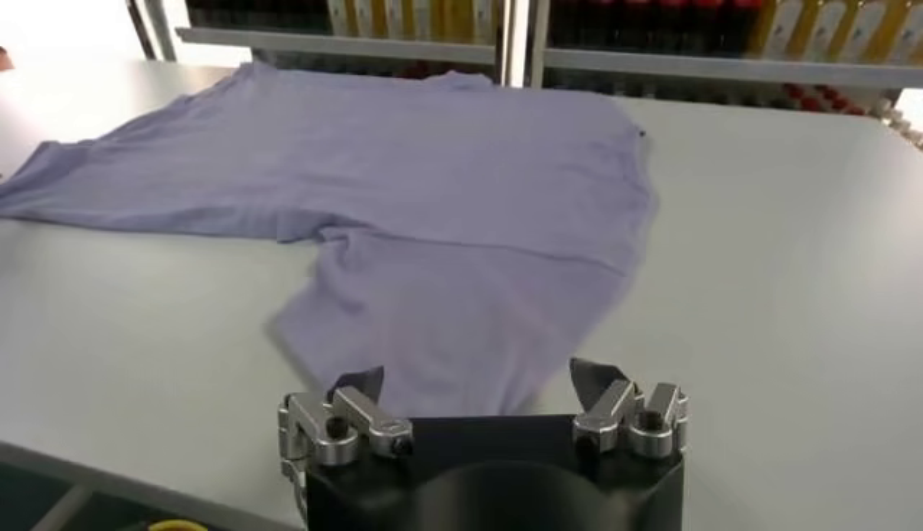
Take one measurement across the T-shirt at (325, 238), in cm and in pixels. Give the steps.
Real size ≈ 46.3 cm
Endpoints: (67, 225), (642, 255)
Size in pixels = √((642 - 67)² + (255 - 225)²) = 576 px
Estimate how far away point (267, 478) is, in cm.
22.3
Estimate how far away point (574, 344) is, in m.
0.291
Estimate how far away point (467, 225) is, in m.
0.389
